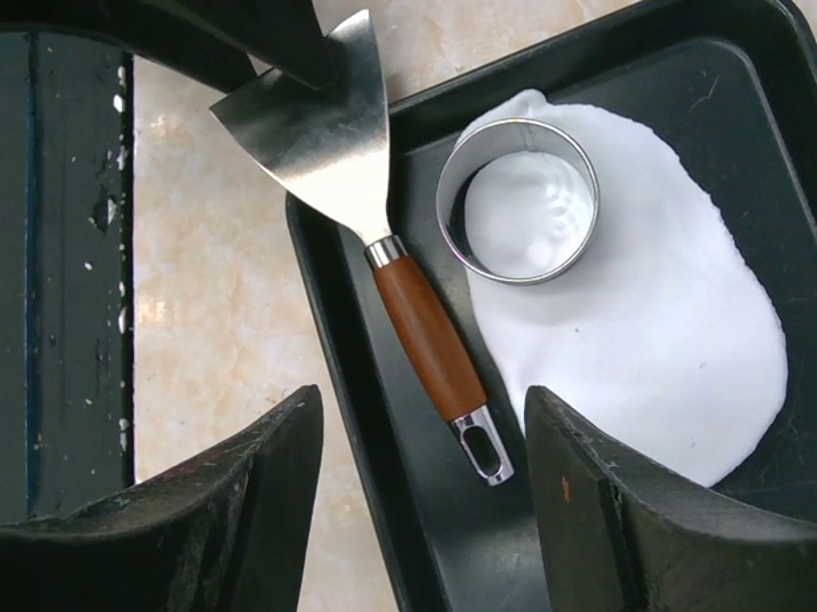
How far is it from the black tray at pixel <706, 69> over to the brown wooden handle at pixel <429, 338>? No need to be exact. 18 centimetres
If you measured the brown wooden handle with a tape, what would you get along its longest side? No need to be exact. 8 centimetres
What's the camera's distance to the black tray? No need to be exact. 26 centimetres
